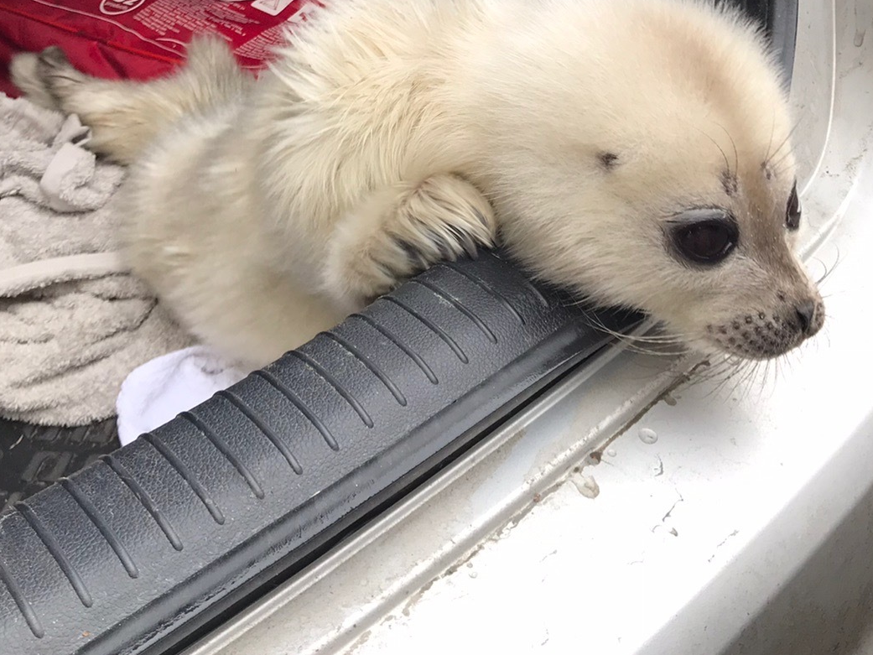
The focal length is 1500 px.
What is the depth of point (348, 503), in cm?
71.6
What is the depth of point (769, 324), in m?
0.816
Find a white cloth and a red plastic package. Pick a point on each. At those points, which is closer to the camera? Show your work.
White cloth: pixel (169, 388), depth ≈ 112.3 cm
Red plastic package: pixel (96, 10), depth ≈ 150.5 cm
Depths: 112.3 < 150.5
Closer: white cloth
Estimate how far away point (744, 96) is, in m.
0.841
